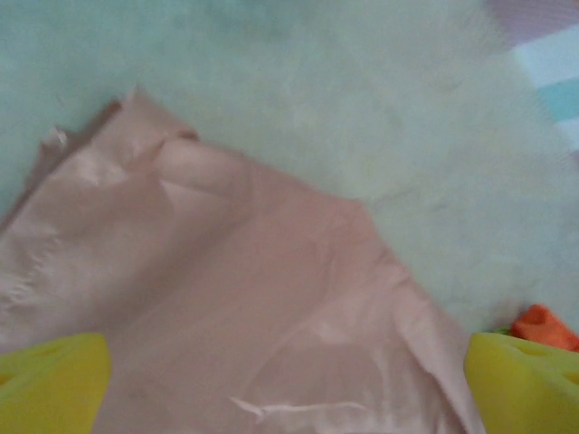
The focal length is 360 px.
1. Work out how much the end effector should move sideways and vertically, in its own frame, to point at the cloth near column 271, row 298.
10 mm to the left, then 98 mm down
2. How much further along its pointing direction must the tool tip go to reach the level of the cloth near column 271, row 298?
144 mm
